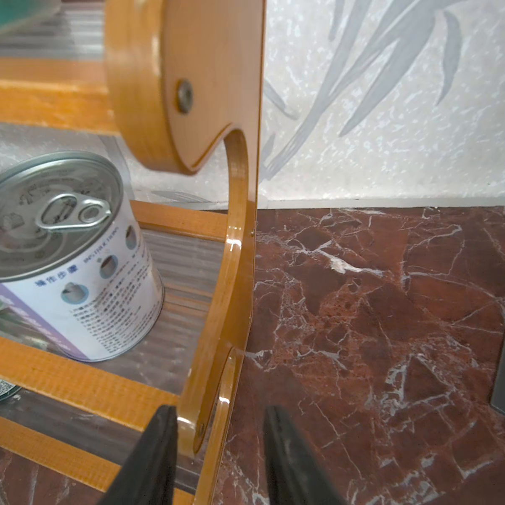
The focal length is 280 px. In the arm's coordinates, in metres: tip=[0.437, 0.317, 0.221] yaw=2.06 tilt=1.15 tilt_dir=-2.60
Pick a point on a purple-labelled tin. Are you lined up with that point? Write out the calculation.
Purple-labelled tin: at (44, 235)
Where the gripper would land if lowered straight down: (247, 471)
Error right in the image ≈ -0.073 m
Error up in the image ≈ 0.060 m
Image right, in the arm's axes = (cos(yaw), sin(yaw)) = (cos(2.06), sin(2.06)) = (-0.470, 0.883)
Image up, in the arm's axes = (-sin(yaw), cos(yaw)) = (-0.883, -0.470)
Move = error right × image right + error up × image up = -0.073 × (-0.470, 0.883) + 0.060 × (-0.883, -0.470) = (-0.019, -0.093) m
New position = tip + move = (0.437, 0.317) + (-0.019, -0.093) = (0.418, 0.224) m
Distance to move = √((-0.019)² + (-0.093)²) = 0.095 m
Lined up (within 0.02 m)? 0.095 ≥ 0.02, so no
